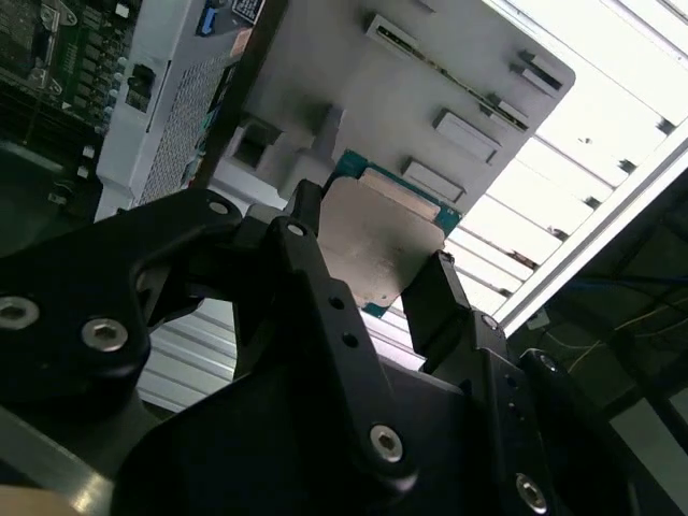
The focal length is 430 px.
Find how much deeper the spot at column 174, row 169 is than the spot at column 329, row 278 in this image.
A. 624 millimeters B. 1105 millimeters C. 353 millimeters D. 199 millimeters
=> D. 199 millimeters
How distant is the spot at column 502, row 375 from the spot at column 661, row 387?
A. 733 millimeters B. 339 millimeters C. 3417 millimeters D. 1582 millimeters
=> D. 1582 millimeters
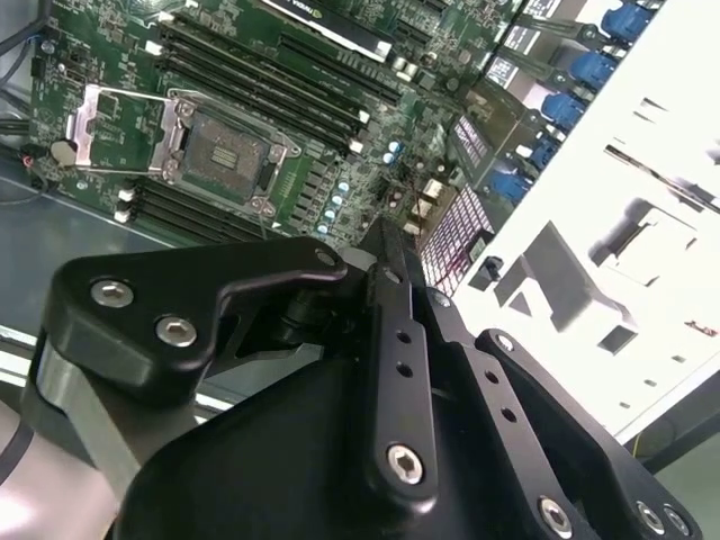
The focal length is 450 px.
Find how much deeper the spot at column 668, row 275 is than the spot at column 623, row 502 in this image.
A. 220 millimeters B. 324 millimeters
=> B. 324 millimeters
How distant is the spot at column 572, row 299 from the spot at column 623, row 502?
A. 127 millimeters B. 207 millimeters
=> B. 207 millimeters
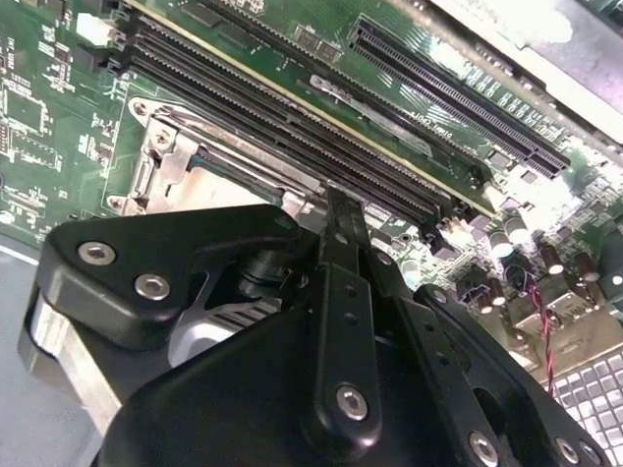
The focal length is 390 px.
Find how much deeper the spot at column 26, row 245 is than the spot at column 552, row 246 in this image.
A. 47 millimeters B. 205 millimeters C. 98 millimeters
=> A. 47 millimeters
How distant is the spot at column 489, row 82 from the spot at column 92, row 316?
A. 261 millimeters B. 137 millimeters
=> B. 137 millimeters
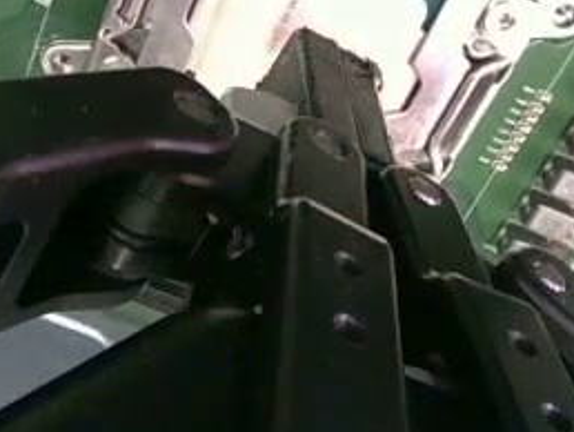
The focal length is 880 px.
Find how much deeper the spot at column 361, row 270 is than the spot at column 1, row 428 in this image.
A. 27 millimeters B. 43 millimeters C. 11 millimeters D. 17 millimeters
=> A. 27 millimeters
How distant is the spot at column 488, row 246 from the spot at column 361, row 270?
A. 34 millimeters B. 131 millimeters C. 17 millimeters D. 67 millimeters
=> B. 131 millimeters
